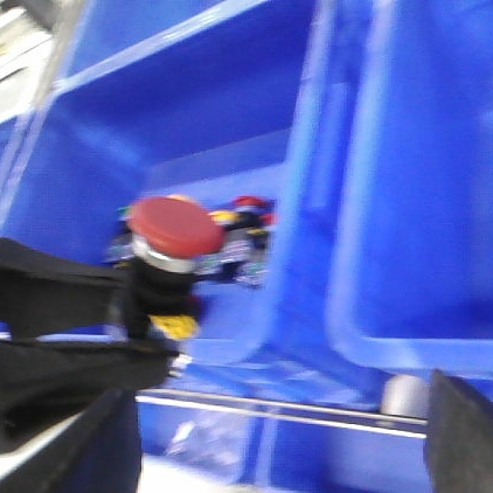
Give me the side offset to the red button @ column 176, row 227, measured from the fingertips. Left by 0.041 m
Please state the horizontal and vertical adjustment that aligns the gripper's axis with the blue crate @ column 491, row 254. Right by 0.163 m, then down by 0.075 m
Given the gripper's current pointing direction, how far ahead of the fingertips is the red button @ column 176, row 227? Around 0.120 m
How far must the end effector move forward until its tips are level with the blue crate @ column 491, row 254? Around 0.321 m
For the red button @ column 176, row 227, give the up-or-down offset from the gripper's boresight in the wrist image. Up by 0.006 m
